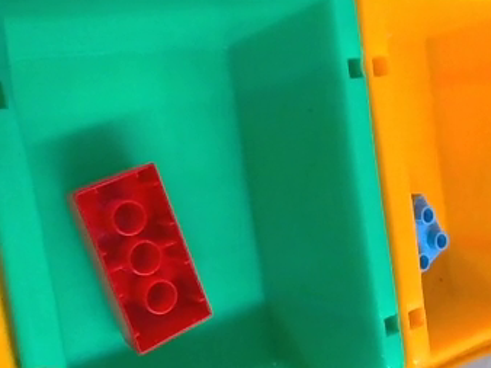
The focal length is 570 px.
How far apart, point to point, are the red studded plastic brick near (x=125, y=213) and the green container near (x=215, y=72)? 7.7 cm
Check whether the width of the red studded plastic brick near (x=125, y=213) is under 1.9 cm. no
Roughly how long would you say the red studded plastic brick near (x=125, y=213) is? 6.3 cm
